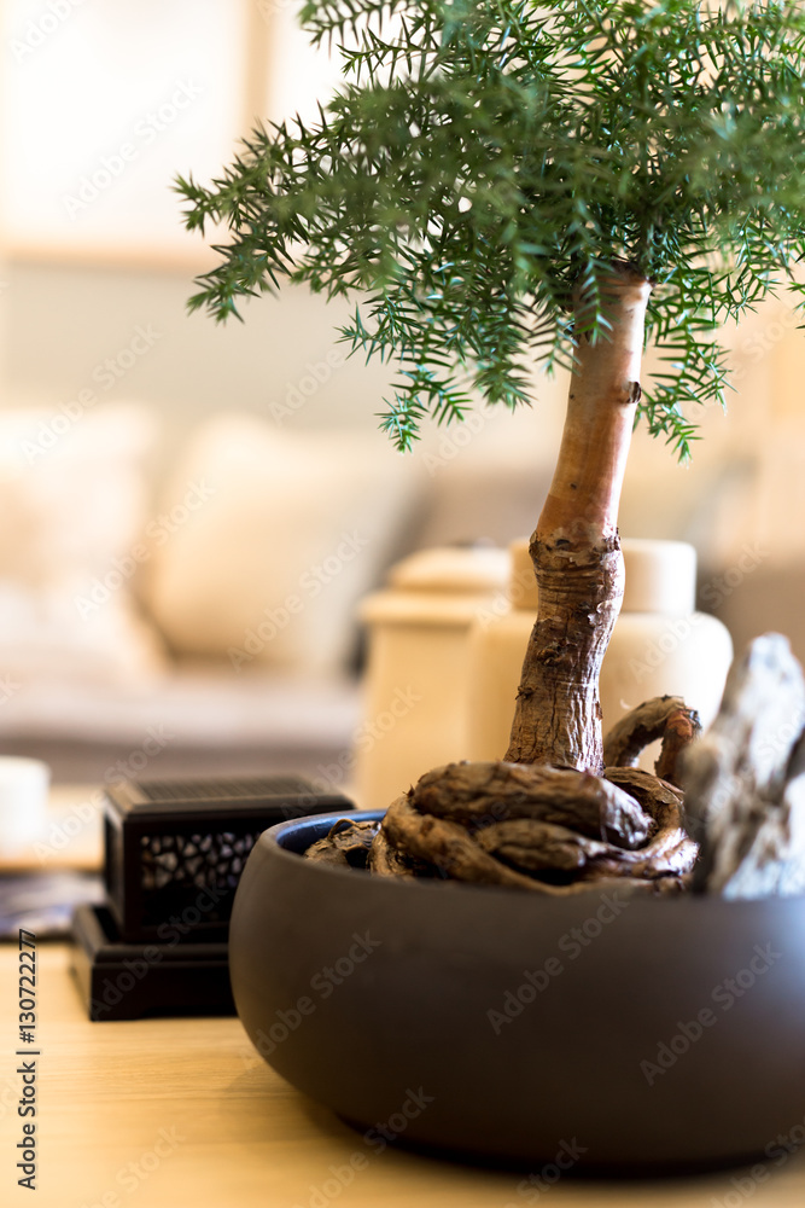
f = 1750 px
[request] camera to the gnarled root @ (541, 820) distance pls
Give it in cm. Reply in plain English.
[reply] The gnarled root @ (541, 820) sits about 73 centimetres away.
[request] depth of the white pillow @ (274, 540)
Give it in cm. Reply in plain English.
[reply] Close to 266 centimetres.
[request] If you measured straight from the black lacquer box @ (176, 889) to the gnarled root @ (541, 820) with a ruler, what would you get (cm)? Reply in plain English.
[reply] Roughly 30 centimetres in a straight line.
